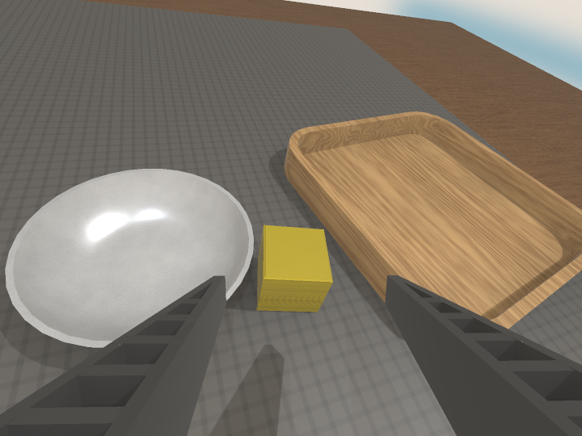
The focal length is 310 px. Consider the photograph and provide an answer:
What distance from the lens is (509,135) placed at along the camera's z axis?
2342 millimetres

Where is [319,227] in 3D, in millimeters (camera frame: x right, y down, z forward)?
(24, 8, 254)

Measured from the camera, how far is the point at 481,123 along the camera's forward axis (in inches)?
94.29

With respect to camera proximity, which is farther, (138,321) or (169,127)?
(169,127)

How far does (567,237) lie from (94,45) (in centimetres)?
59.6

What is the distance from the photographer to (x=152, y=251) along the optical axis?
0.676 ft

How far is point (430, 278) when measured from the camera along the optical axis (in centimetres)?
23.3

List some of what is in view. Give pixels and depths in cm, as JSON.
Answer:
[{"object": "block", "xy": [293, 269], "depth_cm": 17.3}, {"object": "bowl", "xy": [124, 252], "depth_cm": 20.2}, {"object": "tray", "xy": [437, 211], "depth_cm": 29.1}]

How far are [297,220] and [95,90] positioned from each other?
0.895 feet

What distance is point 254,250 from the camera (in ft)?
0.742

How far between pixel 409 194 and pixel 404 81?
0.322 m

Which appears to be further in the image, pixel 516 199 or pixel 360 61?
pixel 360 61

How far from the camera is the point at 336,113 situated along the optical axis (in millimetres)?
401

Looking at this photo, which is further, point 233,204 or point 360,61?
point 360,61

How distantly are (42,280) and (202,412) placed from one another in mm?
110

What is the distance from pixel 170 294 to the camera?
0.188 metres

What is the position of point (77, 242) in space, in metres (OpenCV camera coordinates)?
(-0.134, 0.015, 0.192)

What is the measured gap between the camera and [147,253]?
0.204 metres
